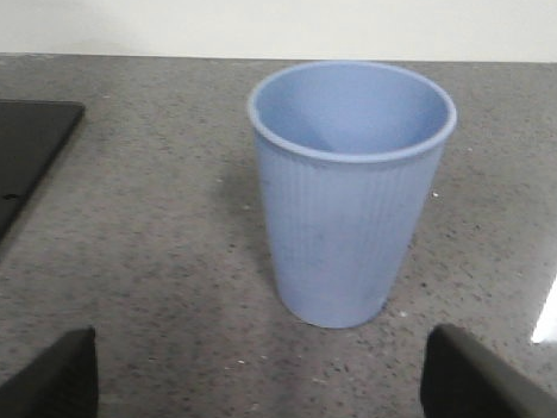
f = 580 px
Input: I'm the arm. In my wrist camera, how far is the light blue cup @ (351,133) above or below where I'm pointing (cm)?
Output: 0.9 centimetres up.
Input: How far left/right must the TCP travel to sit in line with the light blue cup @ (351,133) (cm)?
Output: 4.1 centimetres to the right.
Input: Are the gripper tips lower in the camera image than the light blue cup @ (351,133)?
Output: Yes.
